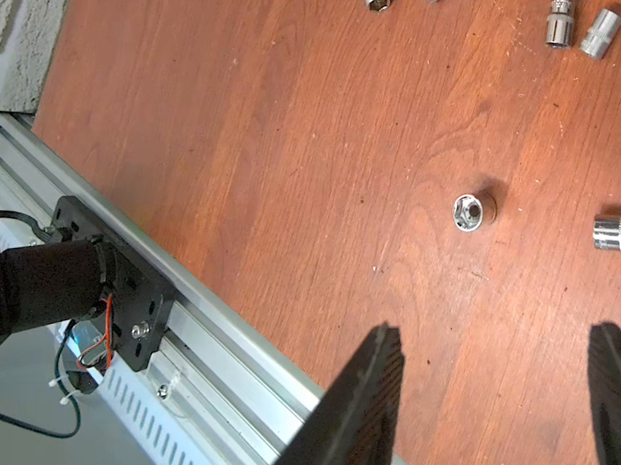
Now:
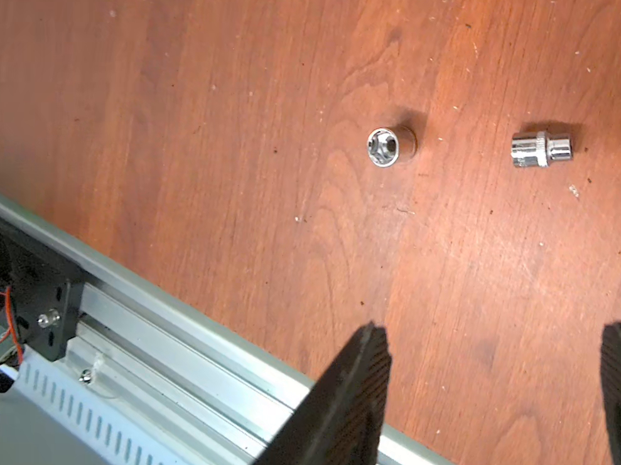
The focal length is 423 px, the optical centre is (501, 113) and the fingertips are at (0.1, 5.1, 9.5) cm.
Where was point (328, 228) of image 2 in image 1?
[403, 282]
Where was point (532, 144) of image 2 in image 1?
[615, 228]
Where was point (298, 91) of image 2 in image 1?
[389, 148]
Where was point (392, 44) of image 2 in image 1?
[481, 115]
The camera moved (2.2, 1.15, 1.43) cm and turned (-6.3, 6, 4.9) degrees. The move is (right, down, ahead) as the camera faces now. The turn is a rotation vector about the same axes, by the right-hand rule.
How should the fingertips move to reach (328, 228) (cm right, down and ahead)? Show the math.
Match in image 1: (403, 282)
Lens distortion: small
Corrected for the turn = (403, 282) rotated by (6.3, -6, -4.9) degrees = (373, 243)
Parallax in x = 373 − 328 = 45 px
Pixels from centre = 373 − 501 = -128 px
Depth = (focal length × move right − pixels from centre × move ahead) ÷ parallax = (423 × 2.2 − (-128) × 1.43) ÷ 45 = (930.6 − (-183.04)) ÷ 45 = 1113.64 ÷ 45 = 24.7 cm
Right of the camera ≈ -10.1 cm
Down from the camera ≈ 6.3 cm
Offset = (right, down, depth) − fingertips = (-10.1, 6.3, 24.7) − (0.1, 5.1, 9.5) = (-10.2, 1.2, 15.2) cm
Between the fingers? no
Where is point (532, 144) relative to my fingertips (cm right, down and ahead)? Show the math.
Match in image 1: (615, 228)
Lens distortion: small
Corrected for the turn = (615, 228) rotated by (6.3, -6, -4.9) degrees = (574, 170)
Parallax in x = 574 − 532 = 42 px
Pixels from centre = 574 − 501 = 73 px
Depth = (focal length × move right − pixels from centre × move ahead) ÷ parallax = (423 × 2.2 − 73 × 1.43) ÷ 42 = (930.6 − 104.39) ÷ 42 = 826.21 ÷ 42 = 19.7 cm
Right of the camera ≈ 1.5 cm
Down from the camera ≈ 1.3 cm
Offset = (right, down, depth) − fingertips = (1.5, 1.3, 19.7) − (0.1, 5.1, 9.5) = (1.4, -3.8, 10.2) cm
Between the fingers? no
